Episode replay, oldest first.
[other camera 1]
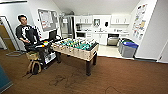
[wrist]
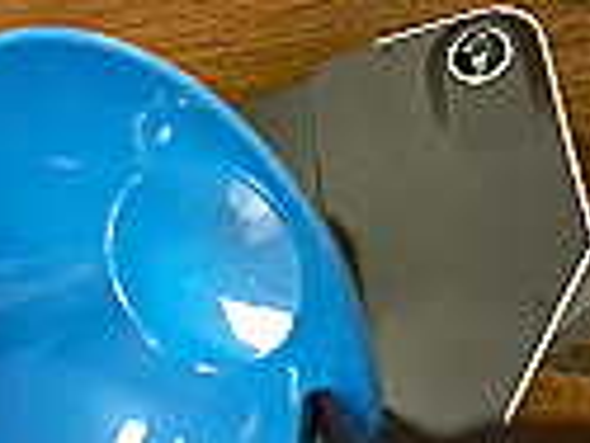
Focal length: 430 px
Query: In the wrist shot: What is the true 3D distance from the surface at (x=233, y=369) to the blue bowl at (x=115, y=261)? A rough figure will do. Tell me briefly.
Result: ~7 cm
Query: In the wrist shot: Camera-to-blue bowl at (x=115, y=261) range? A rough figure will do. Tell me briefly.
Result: It's about 18 cm away.
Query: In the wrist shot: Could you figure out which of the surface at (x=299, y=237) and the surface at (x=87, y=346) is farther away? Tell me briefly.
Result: The surface at (x=87, y=346) is more distant.
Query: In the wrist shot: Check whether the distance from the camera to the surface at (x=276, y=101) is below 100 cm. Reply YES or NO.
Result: YES.
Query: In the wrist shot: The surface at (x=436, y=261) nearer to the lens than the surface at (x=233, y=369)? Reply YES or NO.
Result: NO.
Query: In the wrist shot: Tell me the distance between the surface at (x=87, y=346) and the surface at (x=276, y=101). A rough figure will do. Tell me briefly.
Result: They're about 46 cm apart.
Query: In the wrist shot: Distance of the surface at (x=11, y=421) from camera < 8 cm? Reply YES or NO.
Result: NO.
